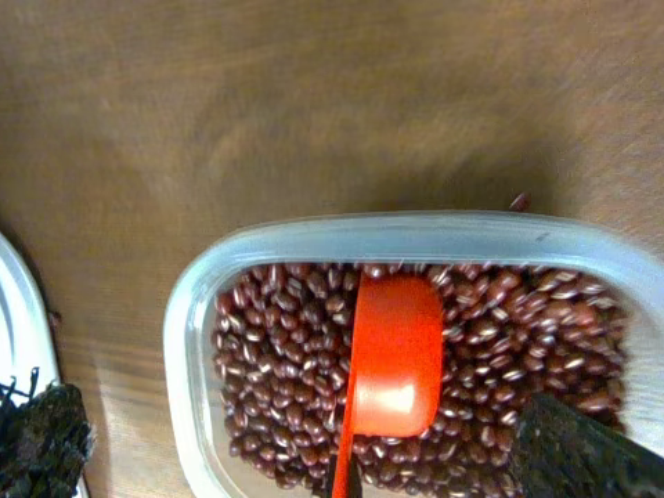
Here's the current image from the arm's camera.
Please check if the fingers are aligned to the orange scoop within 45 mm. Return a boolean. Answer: true
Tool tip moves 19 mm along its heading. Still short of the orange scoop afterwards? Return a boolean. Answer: true
